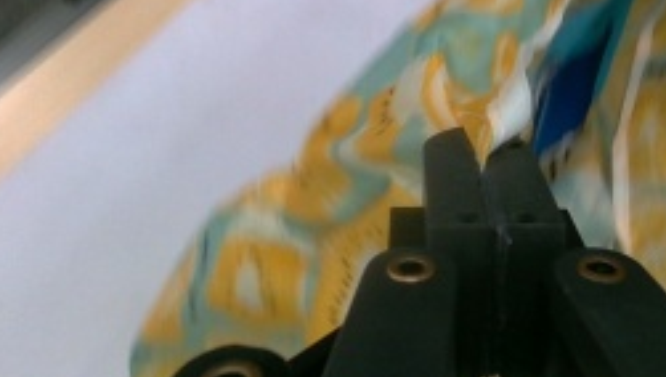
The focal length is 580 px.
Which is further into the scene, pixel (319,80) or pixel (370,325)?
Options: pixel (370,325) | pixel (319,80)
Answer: pixel (319,80)
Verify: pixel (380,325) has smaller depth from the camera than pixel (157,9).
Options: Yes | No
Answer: Yes
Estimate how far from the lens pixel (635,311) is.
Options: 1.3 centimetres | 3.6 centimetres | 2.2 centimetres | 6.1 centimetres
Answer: 6.1 centimetres
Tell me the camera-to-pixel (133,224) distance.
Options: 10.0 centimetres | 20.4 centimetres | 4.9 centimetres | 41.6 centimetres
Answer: 41.6 centimetres
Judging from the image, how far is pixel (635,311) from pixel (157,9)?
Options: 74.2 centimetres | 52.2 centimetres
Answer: 52.2 centimetres
